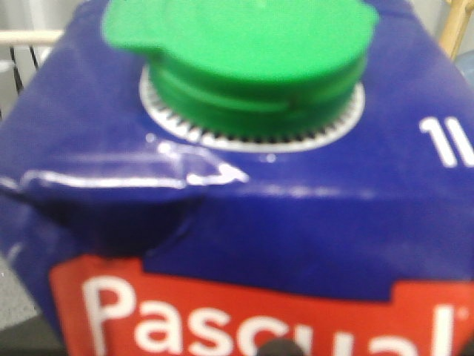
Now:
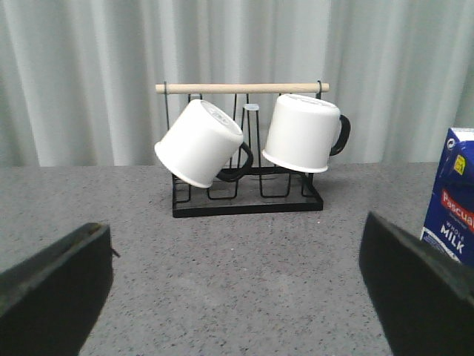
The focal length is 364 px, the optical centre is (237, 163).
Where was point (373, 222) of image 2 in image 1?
on the gripper
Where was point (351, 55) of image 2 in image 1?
out of view
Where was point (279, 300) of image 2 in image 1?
out of view
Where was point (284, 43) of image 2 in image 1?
out of view
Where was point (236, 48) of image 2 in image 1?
out of view
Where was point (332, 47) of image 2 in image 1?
out of view
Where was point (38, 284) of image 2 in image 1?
on the gripper
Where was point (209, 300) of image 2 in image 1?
out of view
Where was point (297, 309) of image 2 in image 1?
out of view
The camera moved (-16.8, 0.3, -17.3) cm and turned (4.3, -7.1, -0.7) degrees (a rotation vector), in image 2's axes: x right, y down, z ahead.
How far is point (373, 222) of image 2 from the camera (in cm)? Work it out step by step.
Match in image 1: it moves with the camera, so can't triangulate
Depth ≈ 11.0 cm
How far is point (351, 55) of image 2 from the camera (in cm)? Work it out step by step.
Match in image 1: out of view, so can't triangulate
Depth ≈ 64.1 cm
